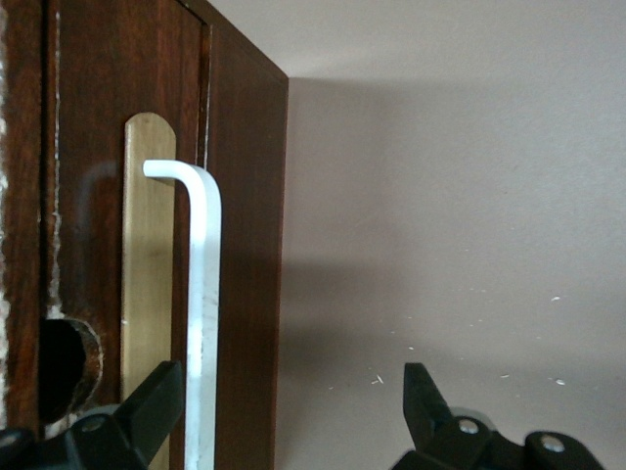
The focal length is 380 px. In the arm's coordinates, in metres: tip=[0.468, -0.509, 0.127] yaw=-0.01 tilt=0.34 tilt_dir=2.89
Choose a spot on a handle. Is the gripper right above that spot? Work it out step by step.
Handle: pixel (203, 313)
Going straight down, the gripper lands at: (359, 317)
Error right in the picture ≈ -0.029 m
Error up in the picture ≈ 0.033 m
Picture right, in the arm's axes = (cos(yaw), sin(yaw)) = (cos(-0.01), sin(-0.01)) = (1.000, -0.010)
Picture up, in the arm's axes = (-sin(yaw), cos(yaw)) = (0.010, 1.000)
Move = error right · picture right + error up · picture up = -0.029 · (1.000, -0.010) + 0.033 · (0.010, 1.000) = (-0.029, 0.033) m
Goal = tip + move = (0.468, -0.509) + (-0.029, 0.033) = (0.439, -0.476) m
Length of the move = √((-0.029)² + 0.033²) = 0.044 m
Lined up (within 0.02 m)? 0.044 ≥ 0.02, so no
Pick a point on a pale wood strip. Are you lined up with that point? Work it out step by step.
Pale wood strip: pixel (149, 274)
Going straight down, the gripper lands at: (359, 317)
Error right in the picture ≈ -0.062 m
Error up in the picture ≈ 0.047 m
Picture right, in the arm's axes = (cos(yaw), sin(yaw)) = (cos(-0.01), sin(-0.01)) = (1.000, -0.010)
Picture up, in the arm's axes = (-sin(yaw), cos(yaw)) = (0.010, 1.000)
Move = error right · picture right + error up · picture up = -0.062 · (1.000, -0.010) + 0.047 · (0.010, 1.000) = (-0.062, 0.048) m
Goal = tip + move = (0.468, -0.509) + (-0.062, 0.048) = (0.406, -0.461) m
Length of the move = √((-0.062)² + 0.048²) = 0.078 m
Lined up (within 0.02 m)? 0.078 ≥ 0.02, so no
